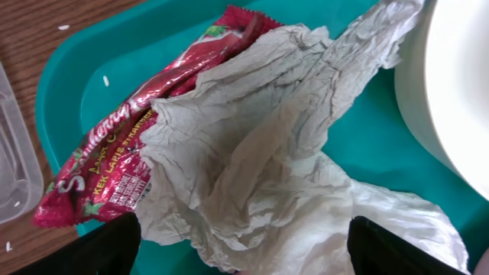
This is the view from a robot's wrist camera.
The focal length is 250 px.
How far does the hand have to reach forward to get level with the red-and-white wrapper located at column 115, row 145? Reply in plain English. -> The fingertips would draw even with the red-and-white wrapper located at column 115, row 145 after a forward move of 0.03 metres.
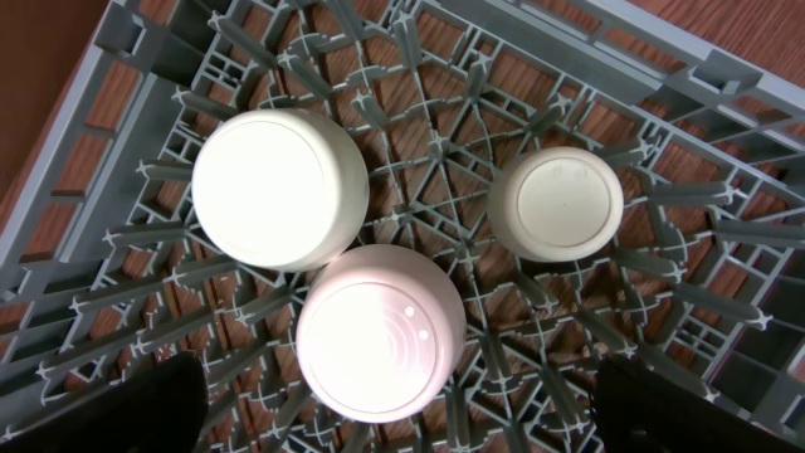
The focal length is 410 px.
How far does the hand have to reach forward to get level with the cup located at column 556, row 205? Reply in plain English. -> The fingertips would draw even with the cup located at column 556, row 205 after a forward move of 0.12 metres.
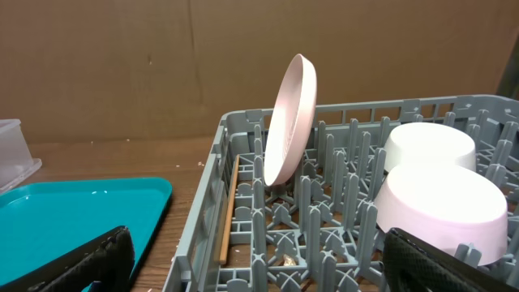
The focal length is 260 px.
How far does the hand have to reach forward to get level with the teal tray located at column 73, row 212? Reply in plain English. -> The fingertips would draw even with the teal tray located at column 73, row 212 after a forward move of 0.25 metres.
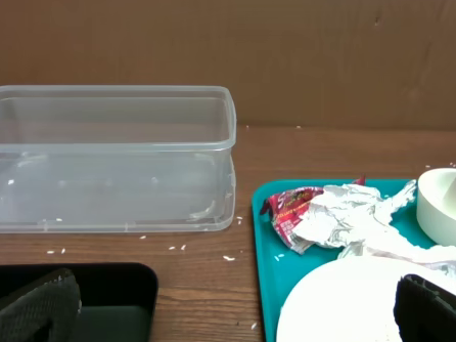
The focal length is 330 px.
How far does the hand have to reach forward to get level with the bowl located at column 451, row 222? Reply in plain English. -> The fingertips would draw even with the bowl located at column 451, row 222 after a forward move of 0.18 metres.
